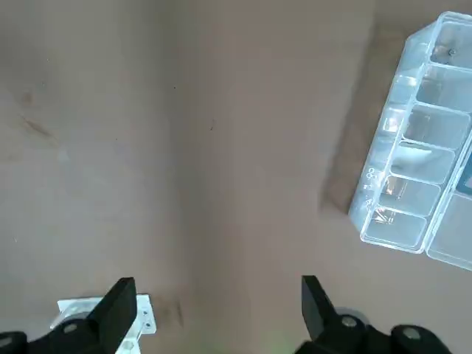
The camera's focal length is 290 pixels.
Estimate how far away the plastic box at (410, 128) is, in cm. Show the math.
True size: about 35.6 cm
Endpoints: (410, 36), (410, 251)
Apparent size = 251 - 36 = 215 px
Depth = focal length * true size / apparent size = 290 * 35.6 / 215 = 48.0 cm
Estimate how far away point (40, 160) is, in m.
0.58
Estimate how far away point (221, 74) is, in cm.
51.5
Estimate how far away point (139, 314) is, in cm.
65.3
